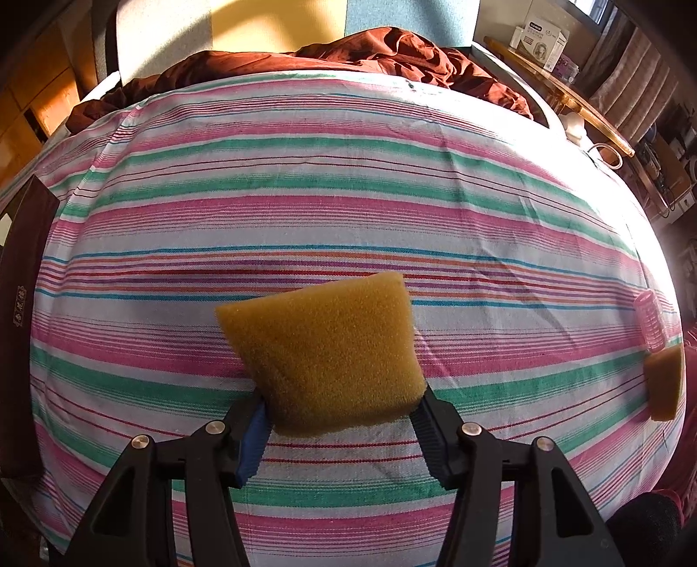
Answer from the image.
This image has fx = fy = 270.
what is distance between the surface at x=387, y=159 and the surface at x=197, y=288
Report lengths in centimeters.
Around 15.3 cm.
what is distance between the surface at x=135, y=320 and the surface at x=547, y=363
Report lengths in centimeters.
Around 24.9 cm.
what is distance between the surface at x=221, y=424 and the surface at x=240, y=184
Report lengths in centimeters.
Around 14.4 cm.
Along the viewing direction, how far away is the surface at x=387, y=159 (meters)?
That's 0.172 m.
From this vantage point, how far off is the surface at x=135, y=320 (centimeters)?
It's roughly 11.8 cm from the lens.
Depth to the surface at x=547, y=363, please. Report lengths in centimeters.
Looks like 13.0 cm.
